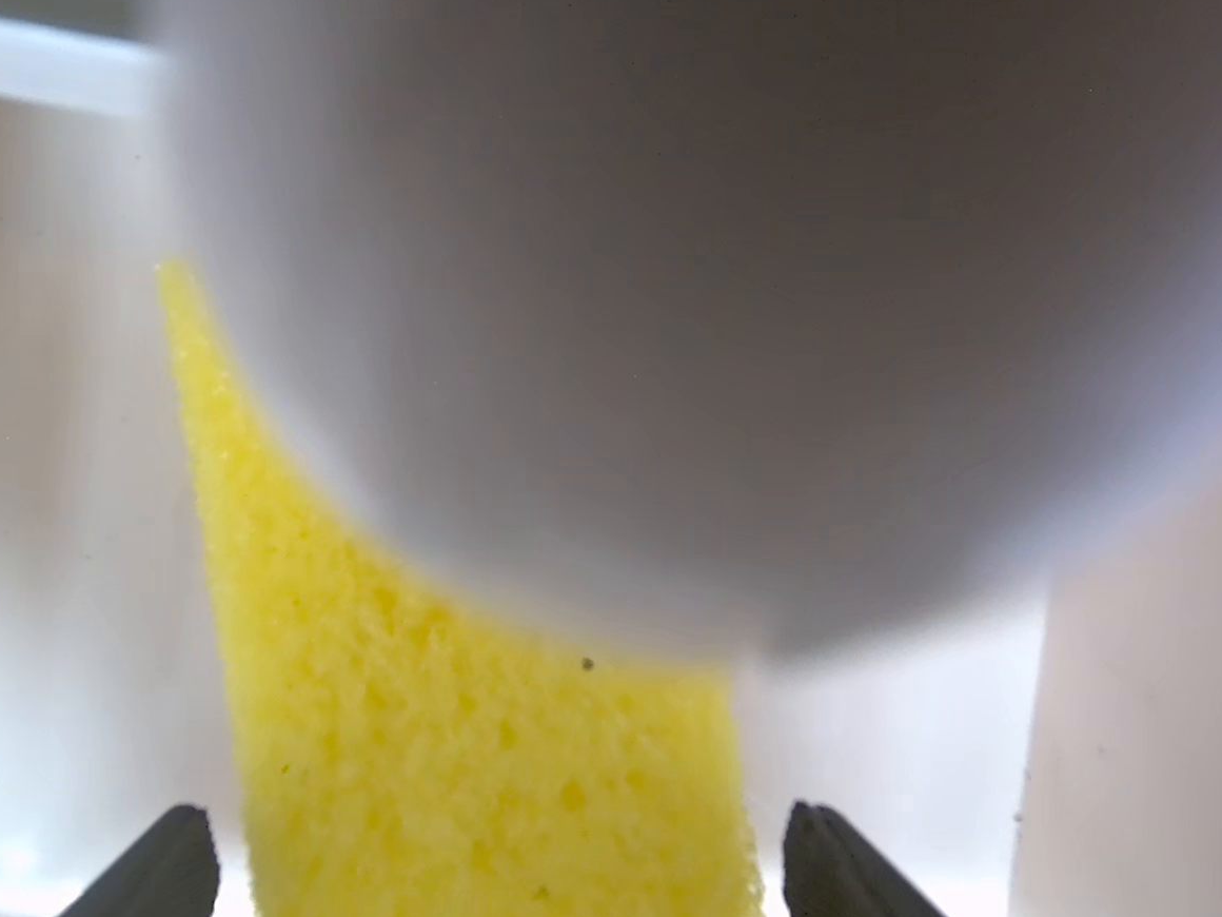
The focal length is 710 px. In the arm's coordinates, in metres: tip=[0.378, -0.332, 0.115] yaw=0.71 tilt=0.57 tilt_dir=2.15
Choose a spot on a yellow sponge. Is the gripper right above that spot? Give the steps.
Yellow sponge: pixel (444, 746)
Where the gripper would land: (509, 839)
Gap right in the picture ≈ -0.010 m
Gap up in the picture ≈ 0.013 m
Picture right, in the arm's axes = (cos(yaw), sin(yaw)) = (cos(0.71), sin(0.71)) = (0.758, 0.652)
Picture up, in the arm's axes = (-sin(yaw), cos(yaw)) = (-0.652, 0.758)
Move = gap right × picture right + gap up × picture up = -0.010 × (0.758, 0.652) + 0.013 × (-0.652, 0.758) = (-0.016, 0.003) m
New position = tip + move = (0.378, -0.332) + (-0.016, 0.003) = (0.362, -0.329) m
Distance to move = √((-0.016)² + 0.003²) = 0.016 m
Lined up (within 0.02 m)? 0.016 < 0.02, so yes
